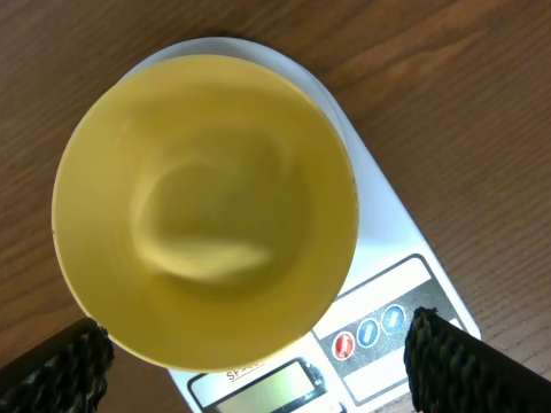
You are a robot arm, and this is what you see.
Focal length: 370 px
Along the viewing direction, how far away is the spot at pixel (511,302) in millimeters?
about 204 millimeters
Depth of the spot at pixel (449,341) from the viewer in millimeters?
about 81 millimeters
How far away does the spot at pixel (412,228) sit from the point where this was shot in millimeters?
about 189 millimeters
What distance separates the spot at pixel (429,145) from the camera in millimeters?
about 211 millimeters
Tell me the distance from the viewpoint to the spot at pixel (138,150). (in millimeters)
about 168 millimeters
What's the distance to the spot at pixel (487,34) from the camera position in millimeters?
about 211 millimeters
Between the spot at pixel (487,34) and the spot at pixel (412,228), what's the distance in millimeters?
about 119 millimeters
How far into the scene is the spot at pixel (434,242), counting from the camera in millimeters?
about 209 millimeters
